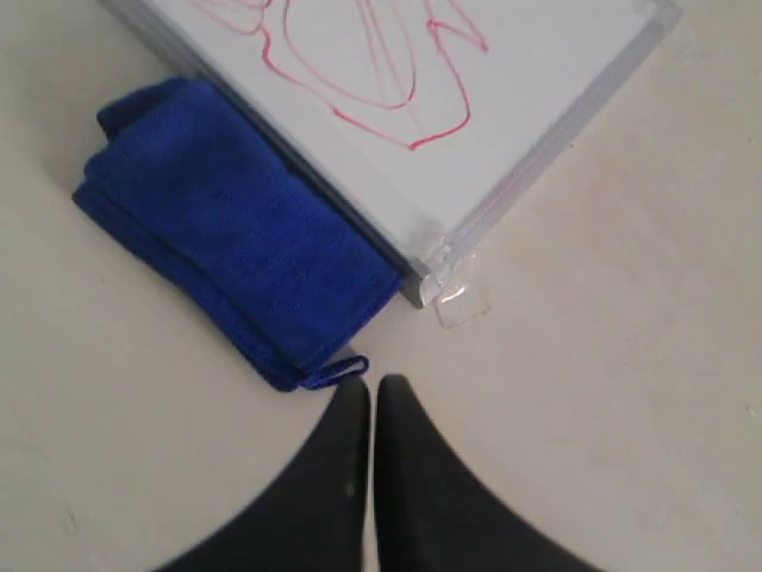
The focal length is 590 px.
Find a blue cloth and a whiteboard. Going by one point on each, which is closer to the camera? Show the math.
Blue cloth: pixel (188, 187), depth ~ 27.4 cm
Whiteboard: pixel (413, 101), depth ~ 35.0 cm
Comparison: 27.4 < 35.0
Closer to the camera: blue cloth
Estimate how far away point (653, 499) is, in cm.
33.2
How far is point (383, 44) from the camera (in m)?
0.354
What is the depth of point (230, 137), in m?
0.284
